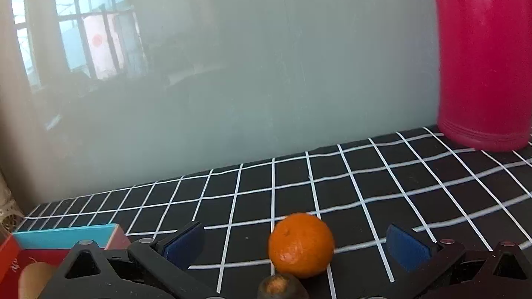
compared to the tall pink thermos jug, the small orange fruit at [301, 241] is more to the left in this shot.
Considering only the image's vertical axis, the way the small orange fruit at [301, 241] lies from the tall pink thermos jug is down.
